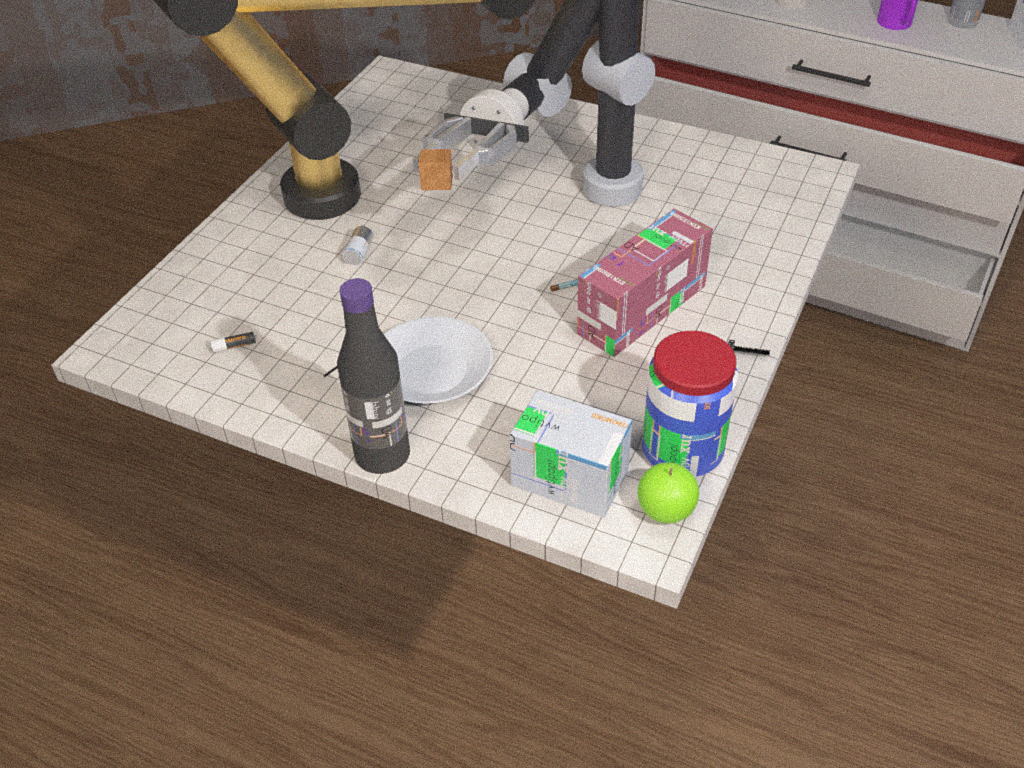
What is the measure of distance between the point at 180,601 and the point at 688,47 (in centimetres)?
158.2

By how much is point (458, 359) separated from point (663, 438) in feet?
0.920

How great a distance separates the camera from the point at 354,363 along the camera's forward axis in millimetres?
1053

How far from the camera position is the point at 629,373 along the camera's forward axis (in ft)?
4.115

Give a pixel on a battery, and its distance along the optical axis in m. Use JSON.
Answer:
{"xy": [233, 341], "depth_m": 1.288}

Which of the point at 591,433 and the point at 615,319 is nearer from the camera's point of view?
the point at 591,433

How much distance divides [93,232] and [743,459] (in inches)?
72.52

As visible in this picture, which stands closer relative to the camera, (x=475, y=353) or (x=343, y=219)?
(x=475, y=353)

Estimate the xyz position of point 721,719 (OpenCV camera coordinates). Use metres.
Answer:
(0.374, 0.599, 1.966)

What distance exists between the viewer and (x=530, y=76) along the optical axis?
55.47 inches

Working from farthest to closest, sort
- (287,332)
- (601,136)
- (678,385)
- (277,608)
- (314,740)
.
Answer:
(277,608) → (314,740) → (601,136) → (287,332) → (678,385)

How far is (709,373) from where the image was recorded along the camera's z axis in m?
1.059

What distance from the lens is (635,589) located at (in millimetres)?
1077

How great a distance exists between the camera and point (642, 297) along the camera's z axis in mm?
1248

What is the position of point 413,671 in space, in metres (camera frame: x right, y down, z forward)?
(-0.183, 0.534, 2.046)

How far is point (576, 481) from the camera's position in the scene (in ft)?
3.577

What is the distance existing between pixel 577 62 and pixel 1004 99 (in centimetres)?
166.7

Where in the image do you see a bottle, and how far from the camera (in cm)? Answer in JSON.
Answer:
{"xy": [371, 384], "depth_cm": 106.3}

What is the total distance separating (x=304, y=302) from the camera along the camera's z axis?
4.435 feet
